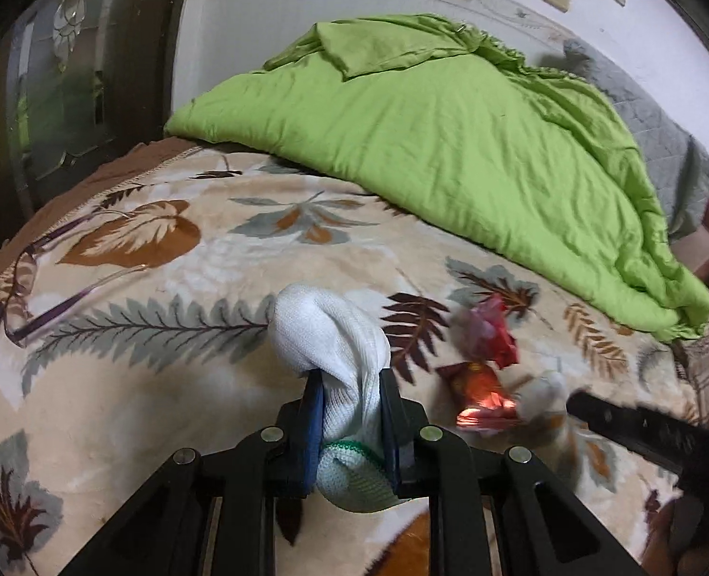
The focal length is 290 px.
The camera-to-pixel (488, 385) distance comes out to 179 millimeters.
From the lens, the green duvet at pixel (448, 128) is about 388 millimeters away.
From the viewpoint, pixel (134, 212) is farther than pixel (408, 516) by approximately 121 millimeters.
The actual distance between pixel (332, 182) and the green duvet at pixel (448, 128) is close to 202 millimeters.
